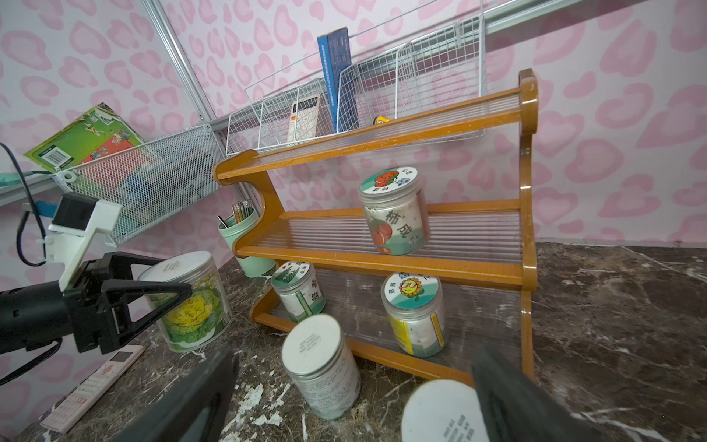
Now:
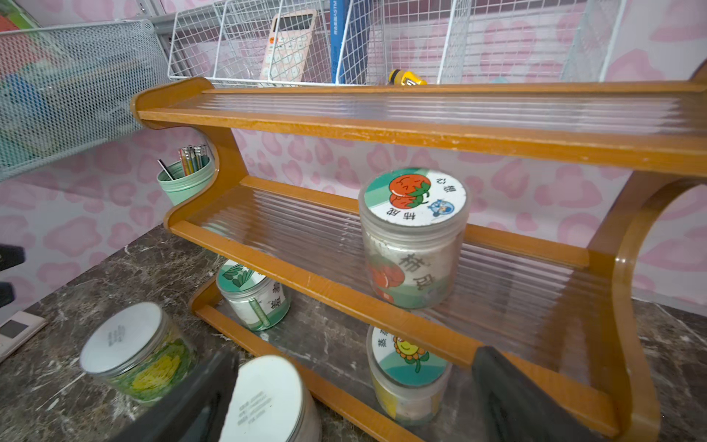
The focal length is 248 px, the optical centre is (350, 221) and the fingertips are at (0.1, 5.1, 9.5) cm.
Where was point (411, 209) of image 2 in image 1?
[386, 186]
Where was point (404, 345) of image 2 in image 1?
[407, 289]
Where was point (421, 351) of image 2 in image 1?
[418, 289]
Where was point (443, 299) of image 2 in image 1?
[423, 245]
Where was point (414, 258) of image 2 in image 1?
[393, 213]
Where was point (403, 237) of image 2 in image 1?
[383, 200]
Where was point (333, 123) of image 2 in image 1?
[336, 149]
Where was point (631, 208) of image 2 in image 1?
[517, 154]
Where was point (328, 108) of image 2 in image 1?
[333, 145]
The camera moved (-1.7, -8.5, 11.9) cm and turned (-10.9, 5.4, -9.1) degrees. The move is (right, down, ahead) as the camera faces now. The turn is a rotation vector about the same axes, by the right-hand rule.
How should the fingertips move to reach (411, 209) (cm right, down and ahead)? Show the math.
Same point in image 1: (386, 186)
Lens distortion: small
Corrected for the turn = (386, 186) rotated by (10.9, -5.4, 9.1) degrees = (373, 141)
Parallax in y = 141 - 209 = -68 px
Pixels from centre = 141 - 221 = -80 px
Depth = (focal length * move down - pixels from centre * move ahead) / parallax = (248 * (-8.5) - (-80) * 11.9) / (-68) = (-2108 - (-952)) / (-68) = -1156 / (-68) = 17.0 cm
Right of the camera = (x - centre x) * depth / focal length = (411 - 350) * 17.0 / 248 = 4.2 cm
Down from the camera = (y - centre y) * depth / focal length = (209 - 221) * 17.0 / 248 = -0.8 cm
Offset = (right, down, depth) - fingertips = (4.2, -0.8, 17.0) - (0.1, 5.1, 9.5) = (4.1, -5.9, 7.5) cm
Would closing now pinch that exact spot? no
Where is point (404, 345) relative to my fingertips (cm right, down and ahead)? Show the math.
Same point in image 1: (407, 289)
Lens distortion: small
Corrected for the turn = (407, 289) rotated by (10.9, -5.4, 9.1) degrees = (374, 246)
Parallax in y = 246 - 345 = -99 px
Pixels from centre = 246 - 221 = 25 px
Depth = (focal length * move down - pixels from centre * move ahead) / parallax = (248 * (-8.5) - 25 * 11.9) / (-99) = (-2108 - 297.5) / (-99) = -2405.5 / (-99) = 24.3 cm
Right of the camera ≈ 5.3 cm
Down from the camera ≈ 11.3 cm
Offset = (right, down, depth) - fingertips = (5.3, 11.3, 24.3) - (0.1, 5.1, 9.5) = (5.2, 6.2, 14.8) cm
Would closing now pinch that exact spot? no
